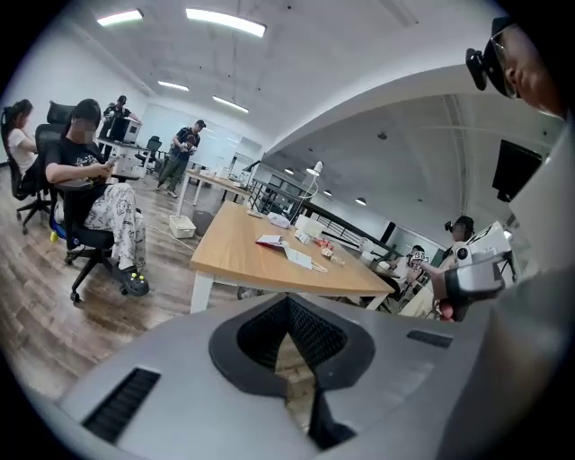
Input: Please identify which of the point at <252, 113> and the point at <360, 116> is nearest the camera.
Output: the point at <360, 116>
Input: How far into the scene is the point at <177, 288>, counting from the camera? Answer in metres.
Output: 0.83 m
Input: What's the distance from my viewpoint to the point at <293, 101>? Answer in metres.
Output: 2.95 m
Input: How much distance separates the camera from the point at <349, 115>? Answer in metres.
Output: 1.21 m
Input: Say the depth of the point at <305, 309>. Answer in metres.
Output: 0.09 m
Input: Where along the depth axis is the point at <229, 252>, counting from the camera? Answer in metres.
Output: 0.38 m
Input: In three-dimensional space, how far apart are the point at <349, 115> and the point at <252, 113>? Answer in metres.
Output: 4.68 m
